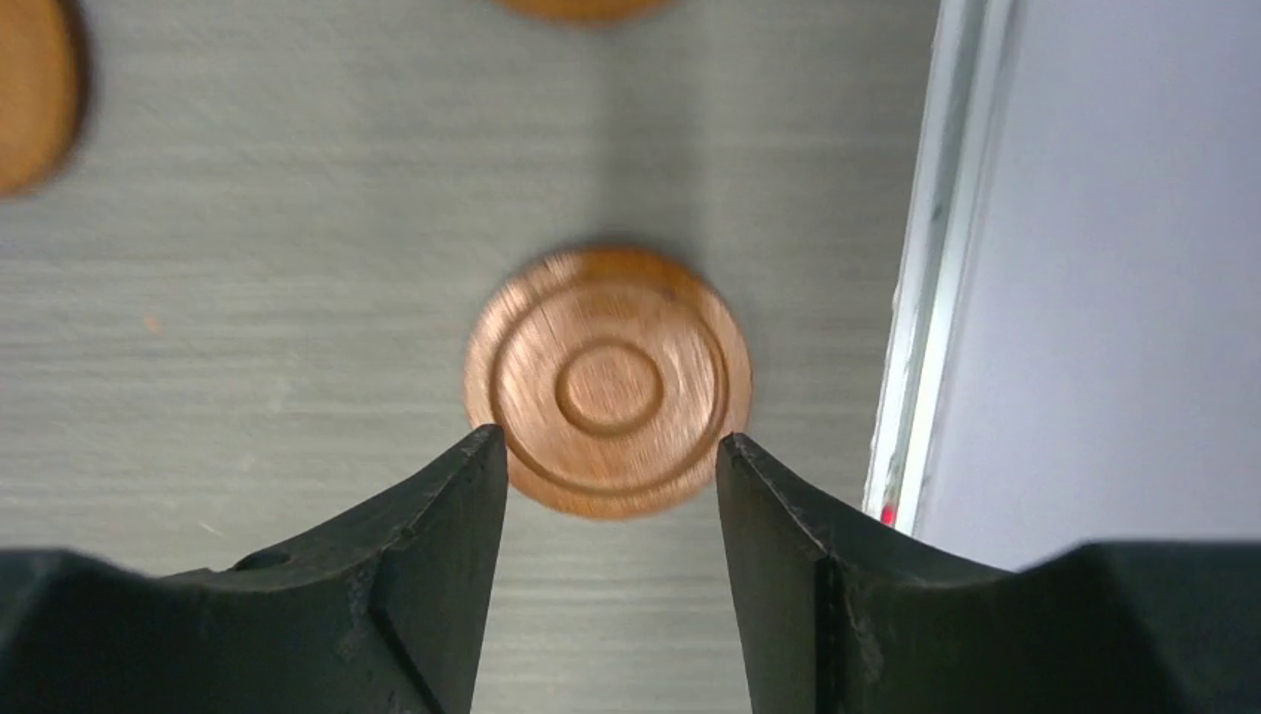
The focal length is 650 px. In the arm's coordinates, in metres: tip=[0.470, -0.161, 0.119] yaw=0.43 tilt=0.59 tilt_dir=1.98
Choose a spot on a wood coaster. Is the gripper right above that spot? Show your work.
Wood coaster: pixel (605, 368)
Going straight down, the gripper lands at: (609, 342)
Offset right in the picture ≈ -0.002 m
Offset up in the picture ≈ -0.010 m
Picture right, in the arm's axes = (cos(yaw), sin(yaw)) = (cos(0.43), sin(0.43)) = (0.909, 0.417)
Picture up, in the arm's axes = (-sin(yaw), cos(yaw)) = (-0.417, 0.909)
Move = offset right · picture right + offset up · picture up = -0.002 · (0.909, 0.417) + (-0.010) · (-0.417, 0.909) = (0.002, -0.010) m
Target = tip + move = (0.470, -0.161) + (0.002, -0.010) = (0.472, -0.171) m
Length of the move = √(0.002² + (-0.010)²) = 0.010 m
Lined up (within 0.02 m)? 0.010 < 0.02, so yes
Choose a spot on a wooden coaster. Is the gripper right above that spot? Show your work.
Wooden coaster: pixel (40, 78)
Going straight down, the gripper lands at: (609, 342)
Offset right in the picture ≈ -0.188 m
Offset up in the picture ≈ 0.091 m
Picture right, in the arm's axes = (cos(yaw), sin(yaw)) = (cos(0.43), sin(0.43)) = (0.909, 0.417)
Picture up, in the arm's axes = (-sin(yaw), cos(yaw)) = (-0.417, 0.909)
Move = offset right · picture right + offset up · picture up = -0.188 · (0.909, 0.417) + 0.091 · (-0.417, 0.909) = (-0.209, 0.004) m
Target = tip + move = (0.470, -0.161) + (-0.209, 0.004) = (0.261, -0.157) m
Length of the move = √((-0.209)² + 0.004²) = 0.209 m
Lined up (within 0.02 m)? 0.209 ≥ 0.02, so no
